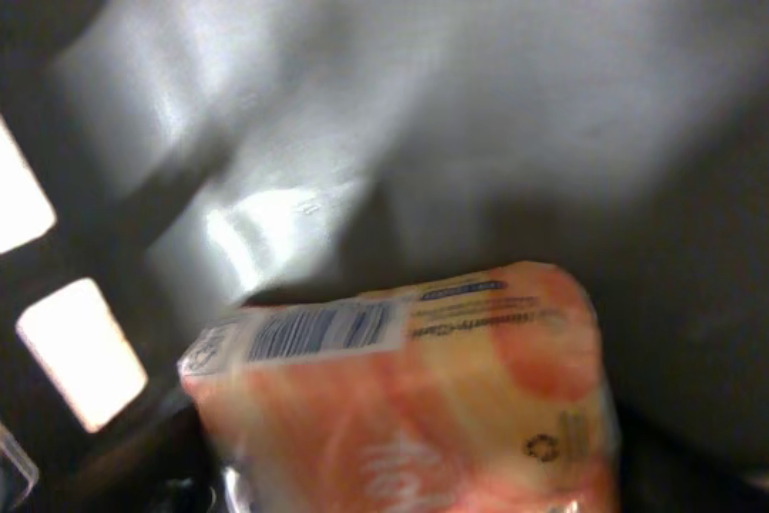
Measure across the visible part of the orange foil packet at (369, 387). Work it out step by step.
Physical span ~ 6.4 cm
Edges: (184, 387), (605, 387)
Apparent span = 605 - 184 = 421 px
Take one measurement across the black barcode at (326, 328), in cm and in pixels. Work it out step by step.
Physical span ~ 2.4 cm
Edges: (255, 337), (392, 320)
Apparent span = sqrt((392 - 255)**2 + (337 - 320)**2) = 138 px
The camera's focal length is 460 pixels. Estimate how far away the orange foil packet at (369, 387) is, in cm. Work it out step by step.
Distance = focal length * physical span / apparent span = 460 * 6.4 / 421 = 7.0 cm
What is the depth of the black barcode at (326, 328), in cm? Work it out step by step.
Distance = focal length * physical span / apparent span = 460 * 2.4 / 138 = 8.0 cm
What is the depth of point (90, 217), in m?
0.08
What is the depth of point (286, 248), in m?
0.09
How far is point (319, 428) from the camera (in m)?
0.07
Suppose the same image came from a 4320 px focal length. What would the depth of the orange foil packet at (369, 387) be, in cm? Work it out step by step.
Distance = focal length * physical span / apparent span = 4320 * 6.4 / 421 = 65.7 cm
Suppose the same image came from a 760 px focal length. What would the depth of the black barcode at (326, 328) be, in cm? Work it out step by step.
Distance = focal length * physical span / apparent span = 760 * 2.4 / 138 = 13.2 cm
